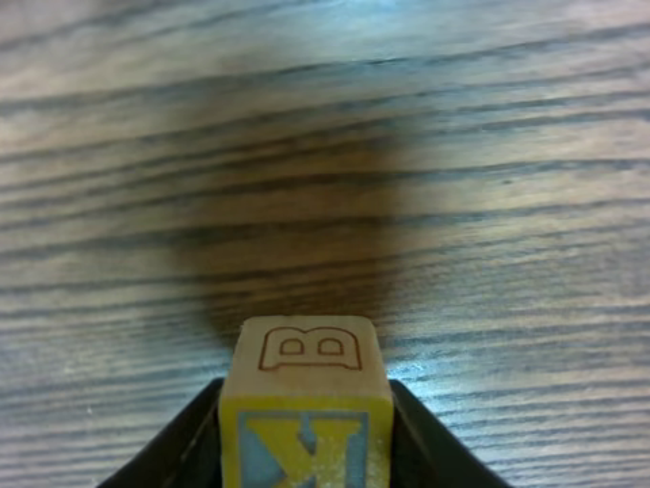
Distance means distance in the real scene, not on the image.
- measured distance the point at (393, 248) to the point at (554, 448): 6.8 cm.
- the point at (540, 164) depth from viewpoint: 9.3 cm.
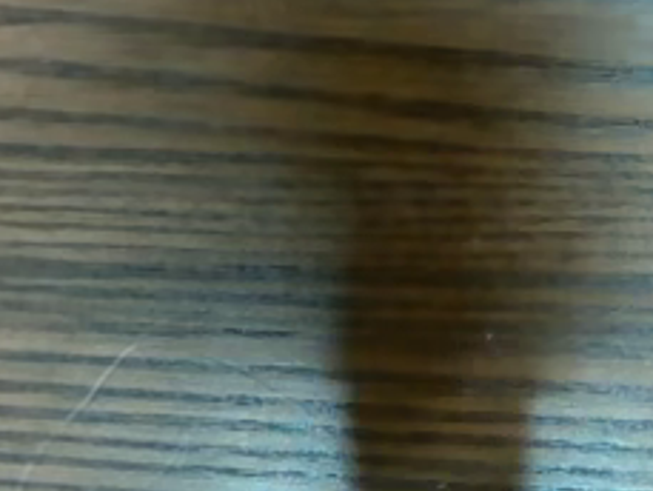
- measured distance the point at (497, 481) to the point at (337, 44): 6.0 cm.
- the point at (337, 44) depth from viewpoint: 10.9 cm.
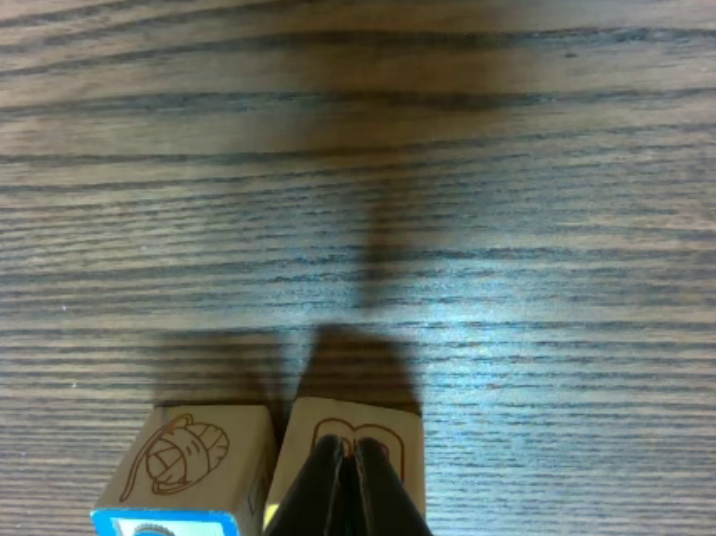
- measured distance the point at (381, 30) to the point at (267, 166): 3.1 cm.
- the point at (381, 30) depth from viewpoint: 8.9 cm.
